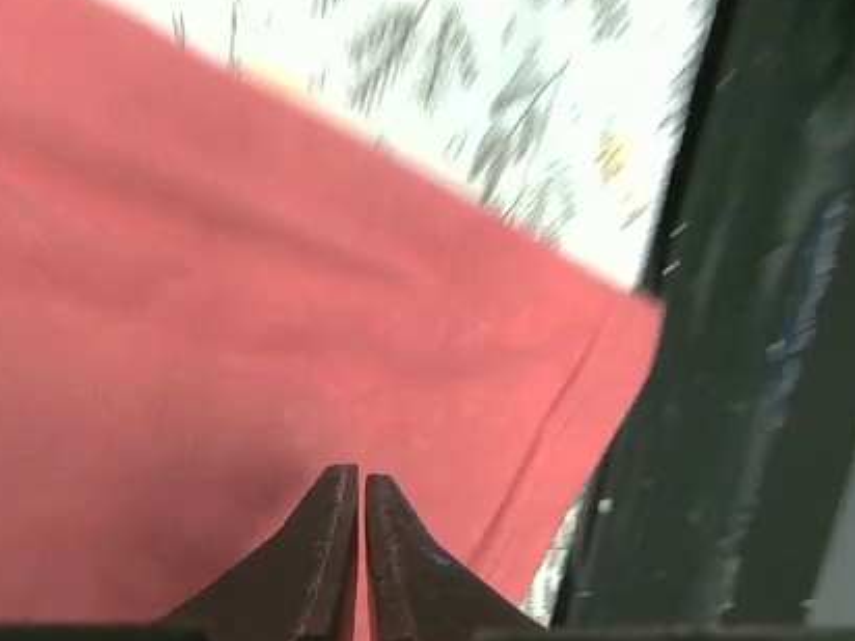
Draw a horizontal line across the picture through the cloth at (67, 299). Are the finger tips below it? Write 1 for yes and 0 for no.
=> 1
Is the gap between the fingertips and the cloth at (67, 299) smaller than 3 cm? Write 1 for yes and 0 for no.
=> 0
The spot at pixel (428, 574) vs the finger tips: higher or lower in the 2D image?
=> lower
